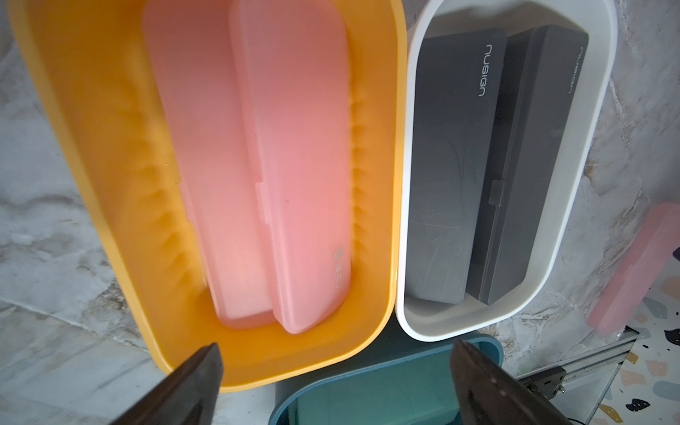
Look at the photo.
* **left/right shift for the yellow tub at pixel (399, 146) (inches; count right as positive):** +1.5
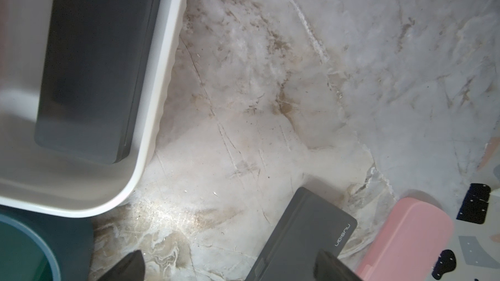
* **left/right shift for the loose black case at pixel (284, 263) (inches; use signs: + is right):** +2.3
